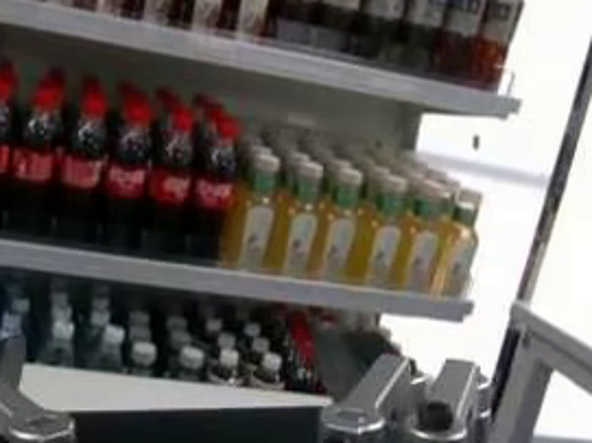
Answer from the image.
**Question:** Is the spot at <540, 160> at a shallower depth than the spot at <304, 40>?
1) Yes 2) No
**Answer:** 2

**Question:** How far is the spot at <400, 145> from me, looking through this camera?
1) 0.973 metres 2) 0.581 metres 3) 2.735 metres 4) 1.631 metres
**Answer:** 4

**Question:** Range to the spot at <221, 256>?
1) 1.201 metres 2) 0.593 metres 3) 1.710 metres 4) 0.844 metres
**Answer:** 1

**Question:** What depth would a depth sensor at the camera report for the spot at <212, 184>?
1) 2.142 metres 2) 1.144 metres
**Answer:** 2

